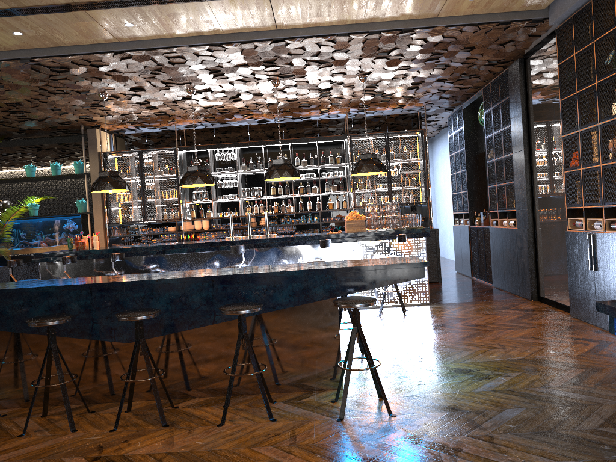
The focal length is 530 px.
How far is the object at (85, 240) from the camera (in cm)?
854.1
